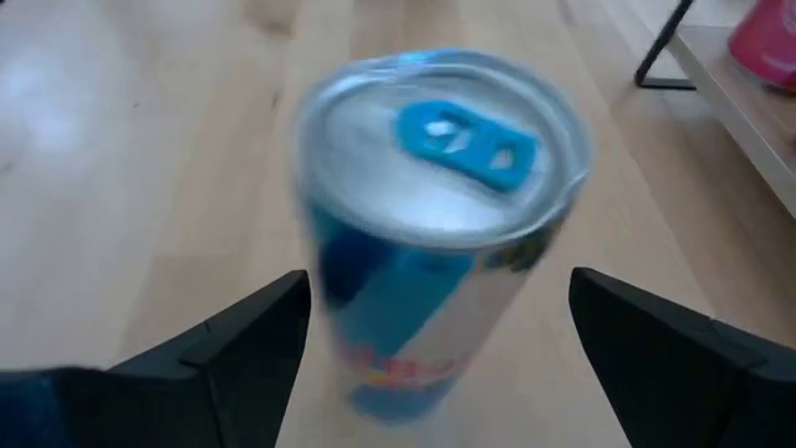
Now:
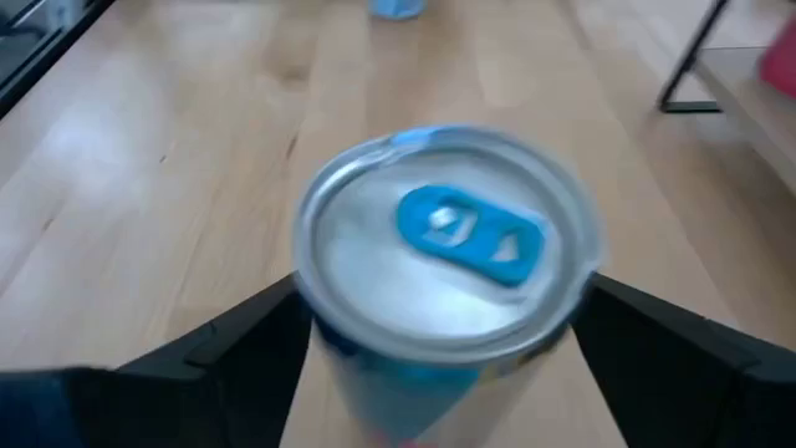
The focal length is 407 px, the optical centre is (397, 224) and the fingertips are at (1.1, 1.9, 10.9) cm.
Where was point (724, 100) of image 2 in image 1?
[697, 75]
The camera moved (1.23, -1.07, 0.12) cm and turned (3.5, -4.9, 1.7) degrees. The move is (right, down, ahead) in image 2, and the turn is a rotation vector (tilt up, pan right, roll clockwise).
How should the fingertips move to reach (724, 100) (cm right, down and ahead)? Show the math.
Same point in image 1: (697, 75)
Lens distortion: small
Corrected for the turn = (697, 75) rotated by (-3.5, 4.9, -1.7) degrees = (742, 84)
Disparity in x = 742 − 724 = 18 px
Pixels from centre = 742 − 397 = 345 px
Depth = (focal length × move right − pixels from centre × move ahead) ÷ disparity = (407 × 1.23 − 345 × 0.12) ÷ 18 = (500.61 − 41.4) ÷ 18 = 459.21 ÷ 18 = 25.5 cm
Right of the camera ≈ 20.7 cm
Down from the camera ≈ -7.9 cm
Offset = (right, down, depth) − fingertips = (20.7, -7.9, 25.5) − (1.1, 1.9, 10.9) = (19.6, -9.8, 14.6) cm
Between the fingers? no
